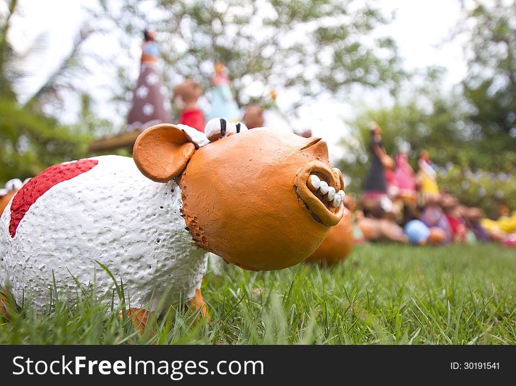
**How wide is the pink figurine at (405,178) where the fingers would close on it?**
Around 86mm across.

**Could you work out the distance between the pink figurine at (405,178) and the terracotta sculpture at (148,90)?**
My estimate is 1584mm.

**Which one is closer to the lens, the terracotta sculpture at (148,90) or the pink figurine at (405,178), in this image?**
It's the terracotta sculpture.

